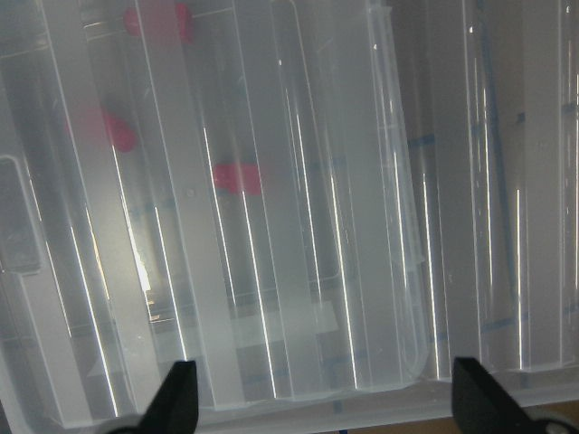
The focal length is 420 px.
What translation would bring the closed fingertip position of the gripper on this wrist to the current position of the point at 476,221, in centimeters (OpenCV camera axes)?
(20.0, -5.1, 32.7)

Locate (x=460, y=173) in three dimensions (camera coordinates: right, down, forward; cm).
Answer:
(18.8, -4.7, 47.4)

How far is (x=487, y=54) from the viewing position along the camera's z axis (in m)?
0.45

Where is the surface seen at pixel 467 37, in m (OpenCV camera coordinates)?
(0.184, -0.189, 0.444)

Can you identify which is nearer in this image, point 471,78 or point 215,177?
point 215,177

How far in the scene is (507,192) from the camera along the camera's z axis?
48.0 centimetres

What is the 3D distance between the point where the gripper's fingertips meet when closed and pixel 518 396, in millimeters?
498

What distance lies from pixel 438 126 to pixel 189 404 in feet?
1.35

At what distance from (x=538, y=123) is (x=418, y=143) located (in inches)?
5.36

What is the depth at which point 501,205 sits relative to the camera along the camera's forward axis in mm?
483

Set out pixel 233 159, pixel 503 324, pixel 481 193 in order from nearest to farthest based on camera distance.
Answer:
pixel 233 159
pixel 481 193
pixel 503 324

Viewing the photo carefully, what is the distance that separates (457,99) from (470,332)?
0.28 m

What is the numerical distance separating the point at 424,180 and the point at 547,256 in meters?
0.18

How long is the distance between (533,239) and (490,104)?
16.8cm

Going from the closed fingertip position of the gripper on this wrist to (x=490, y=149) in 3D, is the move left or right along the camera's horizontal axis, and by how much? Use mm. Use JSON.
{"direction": "right", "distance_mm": 209}

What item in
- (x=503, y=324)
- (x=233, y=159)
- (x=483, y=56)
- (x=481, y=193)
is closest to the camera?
(x=233, y=159)

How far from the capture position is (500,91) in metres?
0.46

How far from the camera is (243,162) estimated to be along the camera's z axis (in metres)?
0.35

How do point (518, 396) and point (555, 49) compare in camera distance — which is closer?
point (555, 49)

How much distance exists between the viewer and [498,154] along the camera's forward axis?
18.55 inches

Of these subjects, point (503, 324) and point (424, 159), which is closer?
point (424, 159)

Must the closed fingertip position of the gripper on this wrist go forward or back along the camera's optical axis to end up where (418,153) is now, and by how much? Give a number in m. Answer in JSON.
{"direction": "forward", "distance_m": 0.309}

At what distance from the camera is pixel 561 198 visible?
1.586 ft

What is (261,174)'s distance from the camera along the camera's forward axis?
35.2 centimetres

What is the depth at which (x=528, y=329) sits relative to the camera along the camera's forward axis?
1.694ft

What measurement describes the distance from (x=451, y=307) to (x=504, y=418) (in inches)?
16.69

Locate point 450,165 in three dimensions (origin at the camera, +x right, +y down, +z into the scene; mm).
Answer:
(176, -56, 472)
